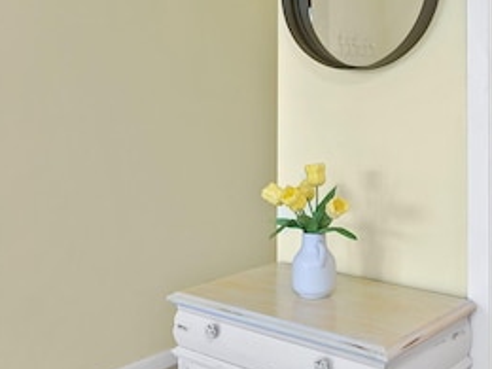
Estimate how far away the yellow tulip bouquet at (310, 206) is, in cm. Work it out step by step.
Endpoints: (263, 200), (347, 200)
True span ≈ 21.7 cm
Span in pixels = 347 − 263 = 84 px
Focal length ≈ 690 px
Depth = focal length × true span / span in pixels = 690 × 21.7 / 84 = 178.2 cm
